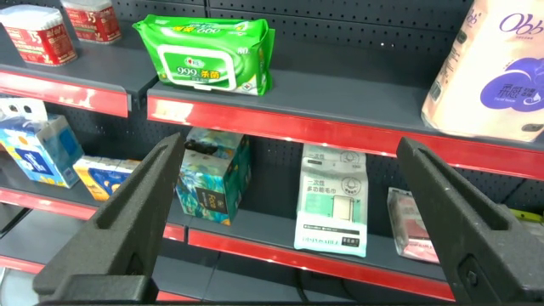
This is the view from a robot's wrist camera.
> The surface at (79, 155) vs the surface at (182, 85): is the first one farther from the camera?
Yes.
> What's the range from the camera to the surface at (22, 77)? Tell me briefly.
Somewhere near 45.0cm.
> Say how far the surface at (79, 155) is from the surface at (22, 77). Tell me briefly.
That's roughly 33.1cm.
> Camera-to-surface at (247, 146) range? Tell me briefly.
I'd estimate 72.8cm.
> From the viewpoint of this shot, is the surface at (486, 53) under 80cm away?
Yes.
